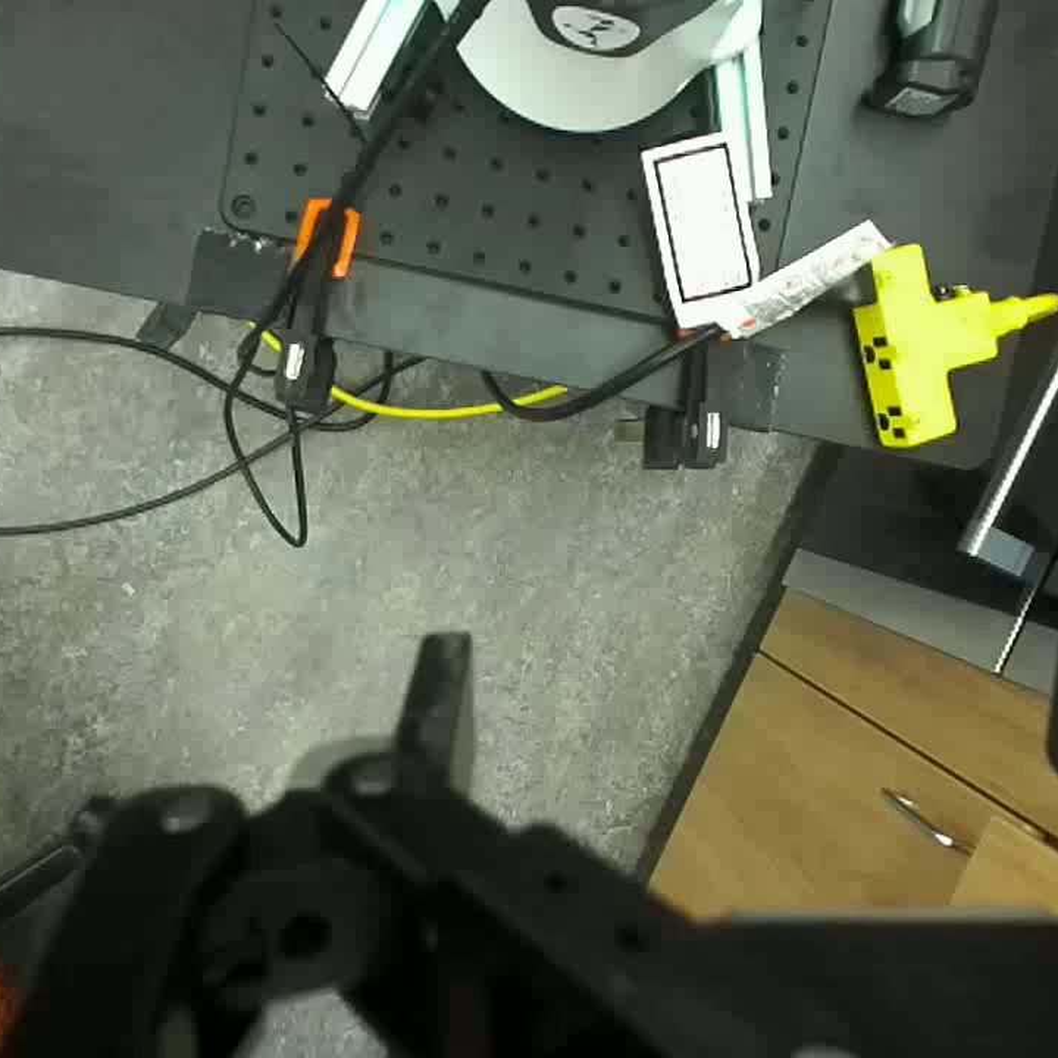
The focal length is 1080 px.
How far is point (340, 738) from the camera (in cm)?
139.5
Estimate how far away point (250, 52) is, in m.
0.59
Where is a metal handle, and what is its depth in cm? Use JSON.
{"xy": [900, 803], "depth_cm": 86.1}
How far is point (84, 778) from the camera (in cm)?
137.2
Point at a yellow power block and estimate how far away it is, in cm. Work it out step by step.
Pixel: (926, 335)
Opposite edges: (907, 446), (964, 287)
Apparent size = √((964 − 907)² + (446 − 287)²) = 169 px
True size ≈ 9.9 cm
Depth = focal length × true size / apparent size = 1080 × 9.9 / 169 = 63.3 cm
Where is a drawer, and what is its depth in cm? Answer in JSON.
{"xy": [788, 842], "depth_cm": 103.1}
